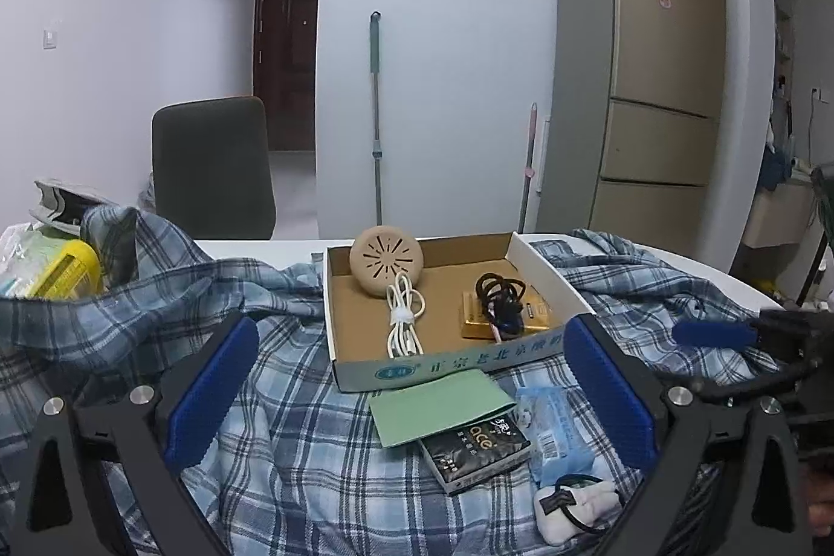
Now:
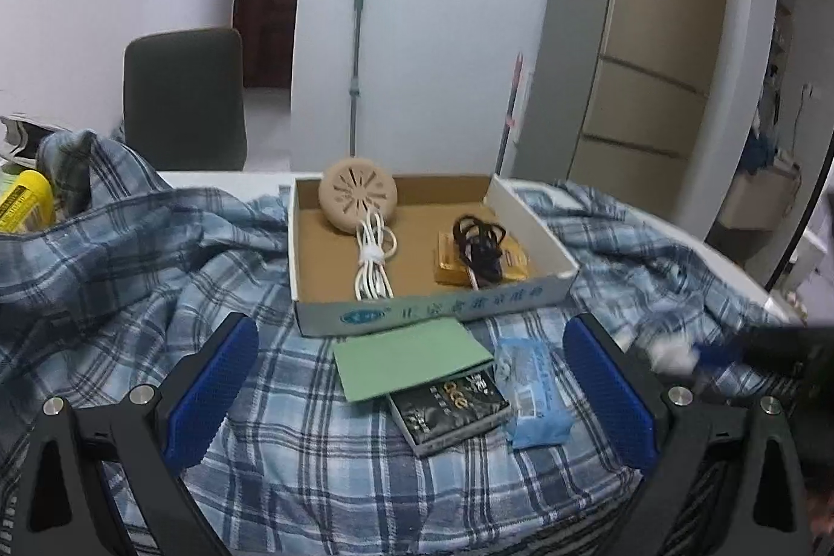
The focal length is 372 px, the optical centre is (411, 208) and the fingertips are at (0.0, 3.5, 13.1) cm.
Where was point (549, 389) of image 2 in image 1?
[569, 430]
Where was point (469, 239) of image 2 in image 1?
[491, 296]
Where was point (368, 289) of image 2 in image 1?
[399, 347]
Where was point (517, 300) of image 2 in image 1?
[538, 349]
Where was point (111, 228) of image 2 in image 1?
[159, 296]
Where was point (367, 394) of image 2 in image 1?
[400, 440]
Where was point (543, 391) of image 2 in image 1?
[563, 434]
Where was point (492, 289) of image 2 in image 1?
[515, 340]
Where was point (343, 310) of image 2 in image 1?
[377, 367]
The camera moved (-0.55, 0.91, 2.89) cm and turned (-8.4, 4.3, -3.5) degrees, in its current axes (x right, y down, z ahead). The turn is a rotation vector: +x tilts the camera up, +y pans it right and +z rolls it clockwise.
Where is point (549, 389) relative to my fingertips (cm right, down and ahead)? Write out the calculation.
Match in image 1: (569, 430)
Lens distortion: too large to triangulate
Estimated depth ≈ 20.5 cm
Right of the camera ≈ 8.8 cm
Down from the camera ≈ 11.5 cm
Offset = (right, down, depth) − fingertips = (8.8, 11.5, 20.5) − (0.0, 3.5, 13.1) = (8.8, 8.0, 7.4) cm
Would the fingertips close on that exact spot? no
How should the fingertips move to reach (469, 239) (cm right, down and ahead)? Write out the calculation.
Match in image 1: (491, 296)
Lens distortion: too large to triangulate
Estimated depth ≈ 33.7 cm
Right of the camera = (x − centre x) × depth ÷ focal length = (469 − 411) × 33.7 ÷ 372 = 5.3 cm
Down from the camera = (y − centre y) × depth ÷ focal length = (239 − 208) × 33.7 ÷ 372 = 2.8 cm
Offset = (right, down, depth) − fingertips = (5.3, 2.8, 33.7) − (0.0, 3.5, 13.1) = (5.3, -0.7, 20.6) cm
Would the fingertips close on that exact spot? no
